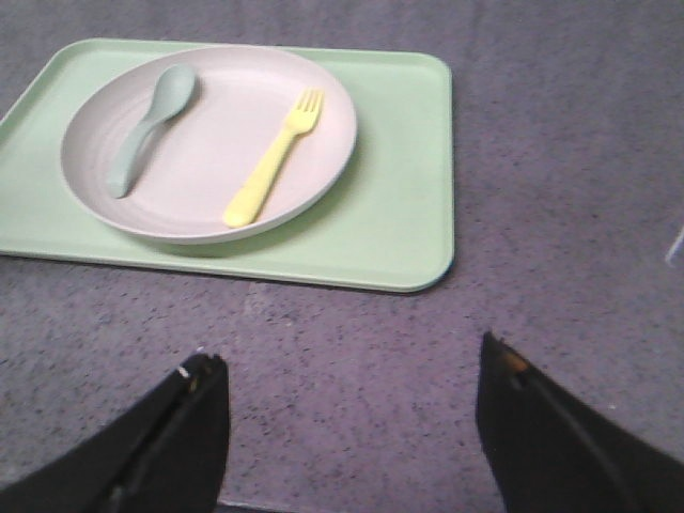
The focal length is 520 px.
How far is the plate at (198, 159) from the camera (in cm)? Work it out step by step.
Actual span ≈ 21.7 cm
Opposite edges: (63, 166), (356, 124)
Apparent span = √((356 − 63)² + (166 − 124)²) = 296 px
Distance = focal length × actual span ÷ apparent span = 520 × 21.7 ÷ 296 = 38.1 cm
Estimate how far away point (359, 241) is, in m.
0.363
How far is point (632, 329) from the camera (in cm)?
31.7
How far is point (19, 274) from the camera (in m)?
0.361
